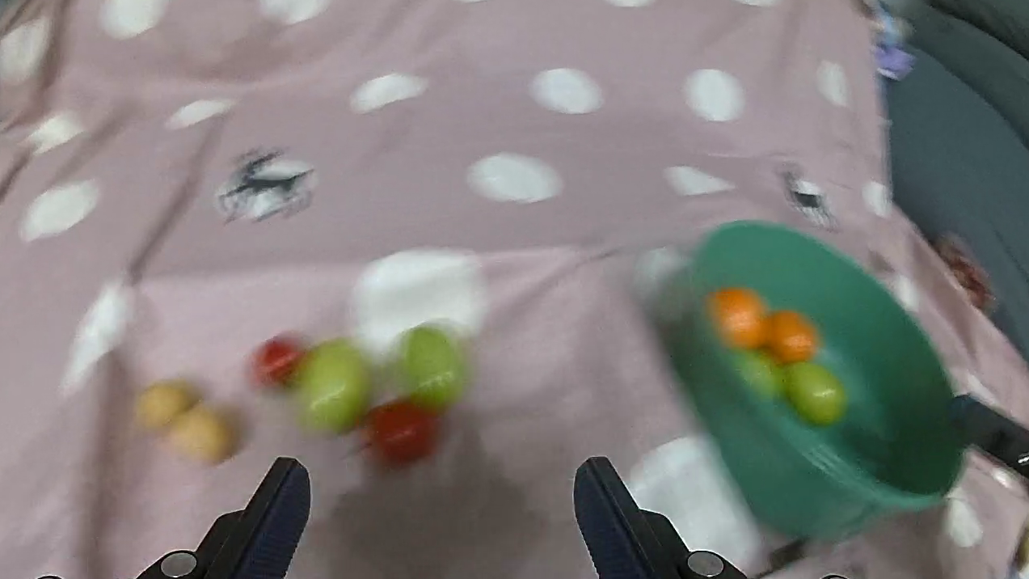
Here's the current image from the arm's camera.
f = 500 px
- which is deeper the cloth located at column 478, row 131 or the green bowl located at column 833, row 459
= cloth
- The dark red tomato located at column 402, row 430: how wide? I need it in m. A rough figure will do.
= 0.03
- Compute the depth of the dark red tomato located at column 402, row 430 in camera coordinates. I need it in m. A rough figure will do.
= 0.21
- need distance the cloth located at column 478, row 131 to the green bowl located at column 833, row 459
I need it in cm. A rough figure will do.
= 39
